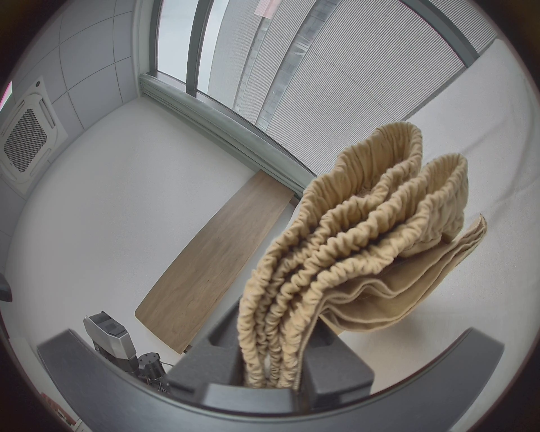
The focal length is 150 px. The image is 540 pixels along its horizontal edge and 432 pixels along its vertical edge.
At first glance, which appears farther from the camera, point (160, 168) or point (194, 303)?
point (160, 168)

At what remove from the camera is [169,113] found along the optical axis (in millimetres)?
1228

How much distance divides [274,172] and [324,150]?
0.44m

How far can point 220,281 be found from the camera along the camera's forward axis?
2.835ft

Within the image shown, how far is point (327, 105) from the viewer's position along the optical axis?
75.1cm

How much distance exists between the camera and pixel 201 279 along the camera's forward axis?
835 mm

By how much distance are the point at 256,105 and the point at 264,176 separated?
60.8 centimetres

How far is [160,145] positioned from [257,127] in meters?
0.93

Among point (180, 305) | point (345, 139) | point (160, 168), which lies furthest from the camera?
point (160, 168)

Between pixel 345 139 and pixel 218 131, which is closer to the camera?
pixel 345 139

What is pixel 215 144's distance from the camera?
1307 millimetres

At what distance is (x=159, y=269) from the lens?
794 millimetres

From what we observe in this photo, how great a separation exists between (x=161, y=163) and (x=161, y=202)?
37.7 centimetres

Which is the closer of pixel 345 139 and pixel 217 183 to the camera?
pixel 345 139

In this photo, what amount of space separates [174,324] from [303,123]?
1.59 metres

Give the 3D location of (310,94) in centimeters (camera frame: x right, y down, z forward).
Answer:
(26.3, -78.9, 74.9)

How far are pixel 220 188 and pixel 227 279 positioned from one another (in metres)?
0.71

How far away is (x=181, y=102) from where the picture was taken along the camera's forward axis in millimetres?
1047

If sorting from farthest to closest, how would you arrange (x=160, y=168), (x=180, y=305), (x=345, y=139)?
(x=160, y=168)
(x=345, y=139)
(x=180, y=305)

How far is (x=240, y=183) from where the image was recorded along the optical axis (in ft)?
4.15

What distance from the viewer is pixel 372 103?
1.932 ft

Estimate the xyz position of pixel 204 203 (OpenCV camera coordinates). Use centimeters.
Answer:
(-50.4, -10.3, 108.0)

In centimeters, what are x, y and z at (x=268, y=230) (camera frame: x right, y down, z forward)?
(-0.5, 10.3, 109.4)
